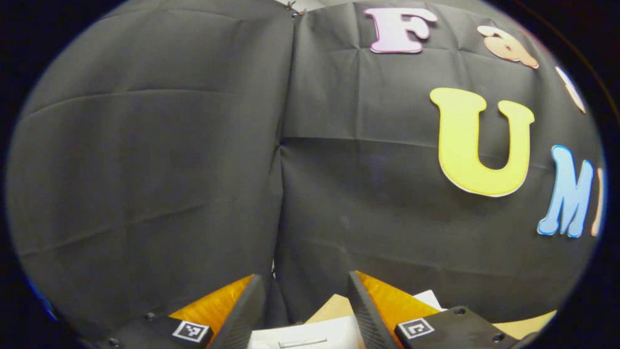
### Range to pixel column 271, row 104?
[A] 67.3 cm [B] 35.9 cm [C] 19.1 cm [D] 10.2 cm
[A] 67.3 cm

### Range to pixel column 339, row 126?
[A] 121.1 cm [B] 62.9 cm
[B] 62.9 cm

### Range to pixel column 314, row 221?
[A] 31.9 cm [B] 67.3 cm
[B] 67.3 cm

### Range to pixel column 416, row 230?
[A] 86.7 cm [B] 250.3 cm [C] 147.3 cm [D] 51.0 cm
[D] 51.0 cm

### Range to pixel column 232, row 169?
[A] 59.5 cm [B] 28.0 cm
[A] 59.5 cm

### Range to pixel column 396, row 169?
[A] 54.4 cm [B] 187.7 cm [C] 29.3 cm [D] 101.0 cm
[A] 54.4 cm

